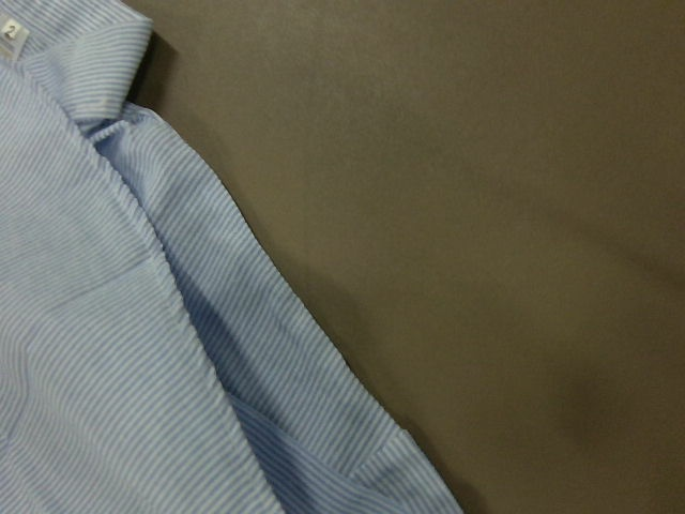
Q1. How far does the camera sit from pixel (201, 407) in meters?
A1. About 0.158 m from the camera.

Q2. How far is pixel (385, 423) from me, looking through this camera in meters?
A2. Maybe 0.174 m.

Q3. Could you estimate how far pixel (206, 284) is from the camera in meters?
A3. The depth is 0.199 m.

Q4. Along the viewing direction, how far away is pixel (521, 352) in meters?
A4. Looks like 0.167 m.

